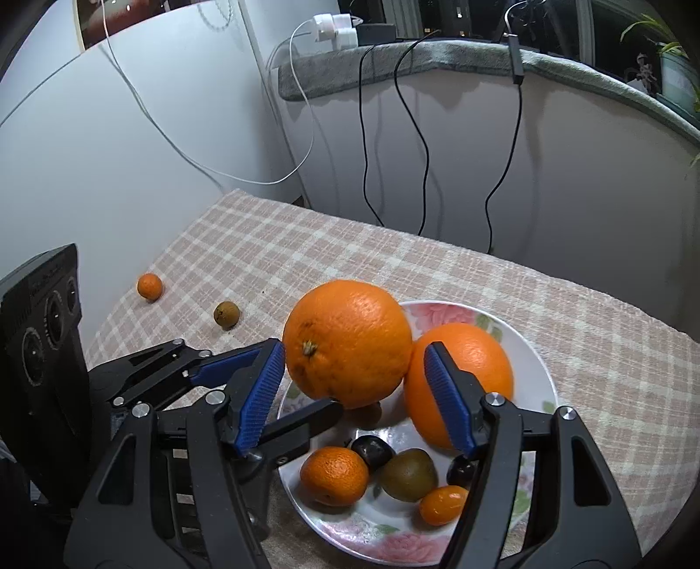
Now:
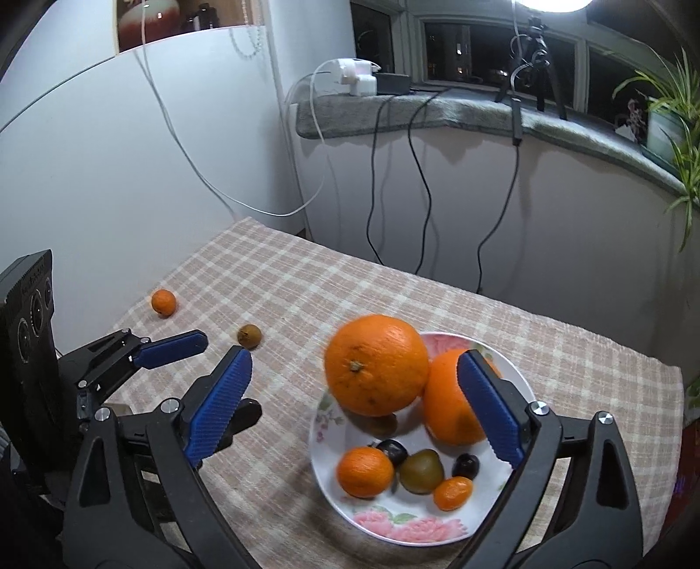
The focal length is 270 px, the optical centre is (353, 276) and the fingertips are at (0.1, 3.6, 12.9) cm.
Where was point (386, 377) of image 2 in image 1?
[344, 363]
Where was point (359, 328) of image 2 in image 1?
[315, 299]
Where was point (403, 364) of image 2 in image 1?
[368, 345]
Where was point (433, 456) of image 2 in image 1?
[421, 458]
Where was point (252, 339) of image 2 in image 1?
[228, 318]
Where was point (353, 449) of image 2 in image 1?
[321, 449]
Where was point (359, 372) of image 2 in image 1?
[312, 356]
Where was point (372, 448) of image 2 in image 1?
[345, 447]
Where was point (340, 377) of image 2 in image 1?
[295, 363]
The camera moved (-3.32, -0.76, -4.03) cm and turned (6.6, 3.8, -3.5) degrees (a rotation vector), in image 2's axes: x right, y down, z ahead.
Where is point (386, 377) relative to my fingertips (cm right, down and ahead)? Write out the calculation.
Match in image 1: (344, 363)
Lens distortion: small
Without the rotation = (344, 363) rotated by (-6.6, -3.8, 3.5) degrees = (319, 398)
Disparity in x = 319 - 386 = -67 px
Pixels from centre = 319 - 353 = -34 px
Depth = (focal length * move right - pixels from centre * move ahead) / disparity = (270 * (-3.32) - (-34) * (-4.03)) / (-67) = (-896.4 - 137.02) / (-67) = -1033.42 / (-67) = 15.4 cm
Right of the camera ~ 2.0 cm
Down from the camera ~ 6.1 cm
Offset = (right, down, depth) - fingertips = (2.0, 6.1, 15.4) - (0.1, 3.6, 12.9) = (1.9, 2.5, 2.5) cm
Is that point where the fingertips would close? no
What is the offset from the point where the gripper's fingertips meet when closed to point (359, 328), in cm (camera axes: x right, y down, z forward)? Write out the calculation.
Match in image 1: (315, 299)
Lens distortion: small
Without the rotation = (315, 299) rotated by (-6.6, -3.8, 3.5) degrees = (293, 328)
Disparity in x = 293 - 359 = -66 px
Pixels from centre = 293 - 353 = -60 px
Depth = (focal length * move right - pixels from centre * move ahead) / disparity = (270 * (-3.32) - (-60) * (-4.03)) / (-66) = (-896.4 - 241.8) / (-66) = -1138.2 / (-66) = 17.2 cm
Right of the camera = (x - centre x) * depth / focal length = (359 - 353) * 17.2 / 270 = 0.4 cm
Down from the camera = (y - centre y) * depth / focal length = (328 - 276) * 17.2 / 270 = 3.3 cm
Offset = (right, down, depth) - fingertips = (0.4, 3.3, 17.2) - (0.1, 3.6, 12.9) = (0.3, -0.3, 4.3) cm
Is that point where the fingertips would close? no
